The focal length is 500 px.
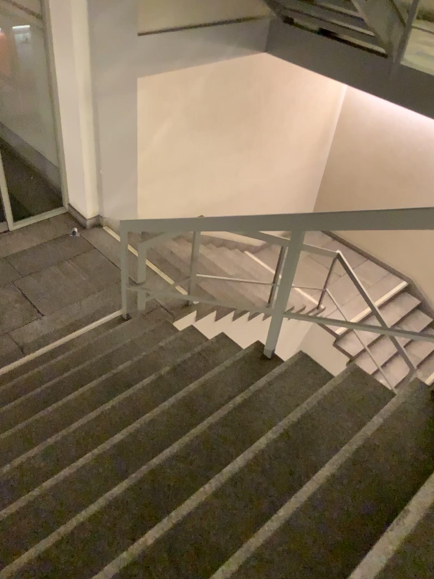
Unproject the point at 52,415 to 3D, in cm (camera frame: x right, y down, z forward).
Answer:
(-92, 70, 281)

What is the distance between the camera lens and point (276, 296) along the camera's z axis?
8.18 feet

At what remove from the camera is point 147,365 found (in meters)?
3.14

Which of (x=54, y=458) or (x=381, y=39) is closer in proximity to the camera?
(x=54, y=458)

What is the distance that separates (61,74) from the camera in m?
4.29

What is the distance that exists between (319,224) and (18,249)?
12.0ft

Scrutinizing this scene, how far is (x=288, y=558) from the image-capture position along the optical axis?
1586 mm

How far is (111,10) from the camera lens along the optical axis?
13.3 ft

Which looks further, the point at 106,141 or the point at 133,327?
the point at 106,141

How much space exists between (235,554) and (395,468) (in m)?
0.67

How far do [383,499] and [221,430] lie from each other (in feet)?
2.60

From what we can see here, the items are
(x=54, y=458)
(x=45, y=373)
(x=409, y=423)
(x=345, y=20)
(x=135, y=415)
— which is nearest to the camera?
(x=409, y=423)

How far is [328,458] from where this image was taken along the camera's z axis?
1.95 metres

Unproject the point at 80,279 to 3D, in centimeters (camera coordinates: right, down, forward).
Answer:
(-126, -9, 463)

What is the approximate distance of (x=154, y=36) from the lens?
4528mm

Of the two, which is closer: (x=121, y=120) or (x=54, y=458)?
(x=54, y=458)

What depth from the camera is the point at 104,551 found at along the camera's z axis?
1.82m

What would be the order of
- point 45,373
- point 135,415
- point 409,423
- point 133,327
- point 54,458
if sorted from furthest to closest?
point 133,327 → point 45,373 → point 135,415 → point 54,458 → point 409,423

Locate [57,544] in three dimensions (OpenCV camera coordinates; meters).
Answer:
(-0.59, 0.94, 1.87)

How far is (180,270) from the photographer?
434 centimetres

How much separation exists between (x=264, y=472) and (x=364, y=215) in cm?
111

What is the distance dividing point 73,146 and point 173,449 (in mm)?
3384

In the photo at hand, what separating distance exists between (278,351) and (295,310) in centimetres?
24
